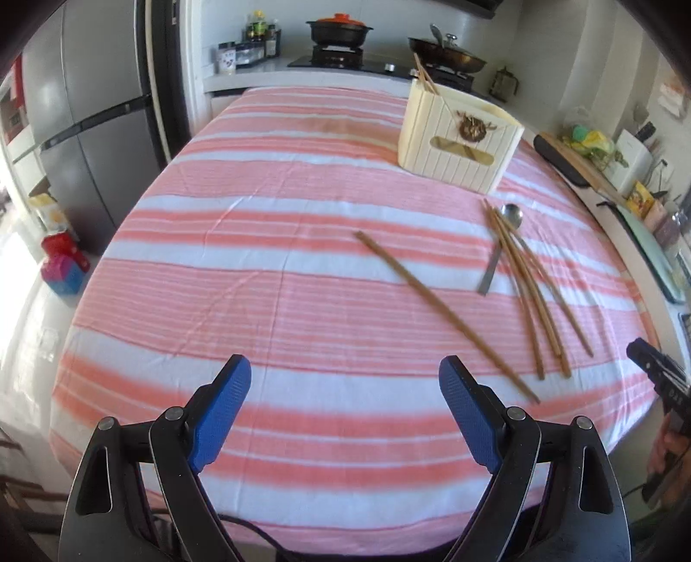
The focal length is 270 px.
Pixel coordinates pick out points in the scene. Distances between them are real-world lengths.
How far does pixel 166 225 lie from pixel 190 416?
25.1 centimetres

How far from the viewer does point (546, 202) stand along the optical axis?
1.251 feet

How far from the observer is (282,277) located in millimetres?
218

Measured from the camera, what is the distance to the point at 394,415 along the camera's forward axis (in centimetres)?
16.1

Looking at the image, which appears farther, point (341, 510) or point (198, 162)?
point (198, 162)

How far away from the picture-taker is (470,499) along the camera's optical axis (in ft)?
0.407

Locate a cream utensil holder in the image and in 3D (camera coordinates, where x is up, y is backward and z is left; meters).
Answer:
[457, 138], at (0.194, -0.288, -0.150)

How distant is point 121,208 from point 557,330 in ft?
4.579

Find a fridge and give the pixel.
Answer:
(90, 129)

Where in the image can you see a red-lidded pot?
(339, 28)

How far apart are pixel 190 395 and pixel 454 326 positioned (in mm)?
210

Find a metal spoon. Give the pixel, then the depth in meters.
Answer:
(510, 218), 0.299 meters

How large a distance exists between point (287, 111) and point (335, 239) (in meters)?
0.386

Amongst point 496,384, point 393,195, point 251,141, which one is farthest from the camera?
point 251,141

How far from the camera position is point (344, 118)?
448mm

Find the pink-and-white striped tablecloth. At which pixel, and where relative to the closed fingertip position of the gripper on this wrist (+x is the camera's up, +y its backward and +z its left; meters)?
[268, 268], offset (0.050, -0.091, 0.063)

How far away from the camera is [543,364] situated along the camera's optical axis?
19.1 centimetres

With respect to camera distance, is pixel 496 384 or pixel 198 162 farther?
pixel 198 162

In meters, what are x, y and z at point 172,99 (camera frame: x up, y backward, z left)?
(0.549, -0.519, 0.501)

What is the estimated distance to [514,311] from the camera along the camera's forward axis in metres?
0.224

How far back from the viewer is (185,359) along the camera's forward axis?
165mm

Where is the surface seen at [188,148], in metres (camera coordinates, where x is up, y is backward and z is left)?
(0.229, -0.345, 0.255)
